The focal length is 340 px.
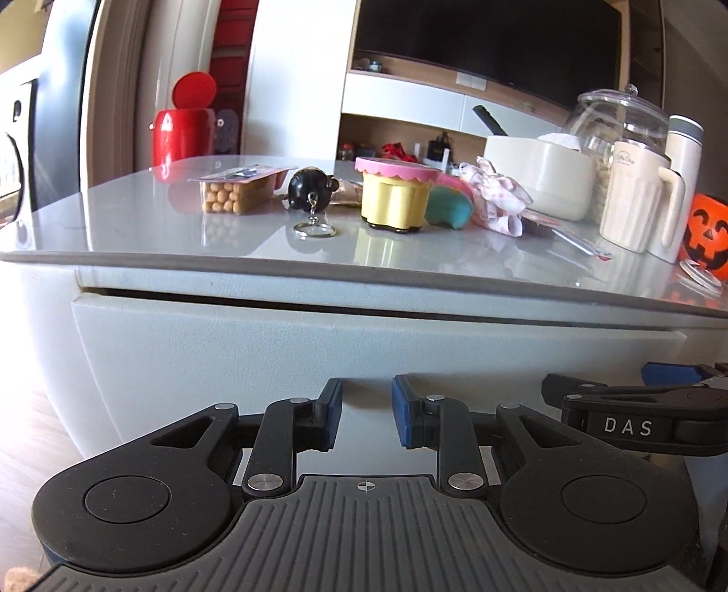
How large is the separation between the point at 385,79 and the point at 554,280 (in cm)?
149.0

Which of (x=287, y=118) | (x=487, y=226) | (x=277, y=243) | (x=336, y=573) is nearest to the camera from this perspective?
(x=336, y=573)

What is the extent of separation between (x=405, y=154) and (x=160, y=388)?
64.79 inches

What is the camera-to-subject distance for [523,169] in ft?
1.396

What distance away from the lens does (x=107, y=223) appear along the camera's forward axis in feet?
0.587

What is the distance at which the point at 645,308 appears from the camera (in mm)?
179

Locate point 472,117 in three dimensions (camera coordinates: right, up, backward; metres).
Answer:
(0.517, 0.872, -1.415)

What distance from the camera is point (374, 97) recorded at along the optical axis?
1.345m

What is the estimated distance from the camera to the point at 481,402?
0.158m

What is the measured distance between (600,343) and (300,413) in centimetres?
17.4

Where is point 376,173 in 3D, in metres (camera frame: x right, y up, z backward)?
(0.008, 0.076, -0.198)

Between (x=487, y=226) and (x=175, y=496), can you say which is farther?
(x=487, y=226)

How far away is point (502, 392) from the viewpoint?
15.8 cm

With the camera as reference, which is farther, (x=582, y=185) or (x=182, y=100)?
(x=182, y=100)

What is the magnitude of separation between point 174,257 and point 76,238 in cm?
8.8

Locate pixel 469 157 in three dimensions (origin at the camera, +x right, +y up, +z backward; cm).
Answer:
(61.6, 82.7, -180.8)

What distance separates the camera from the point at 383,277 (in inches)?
6.22

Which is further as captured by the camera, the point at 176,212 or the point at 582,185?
the point at 582,185

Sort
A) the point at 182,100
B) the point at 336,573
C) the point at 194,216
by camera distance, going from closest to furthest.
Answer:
the point at 336,573, the point at 194,216, the point at 182,100

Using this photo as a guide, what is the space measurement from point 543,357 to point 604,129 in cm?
54.2

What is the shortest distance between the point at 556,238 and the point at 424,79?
1579 mm

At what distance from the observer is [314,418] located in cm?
9.6

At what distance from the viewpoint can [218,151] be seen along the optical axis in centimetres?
151.2
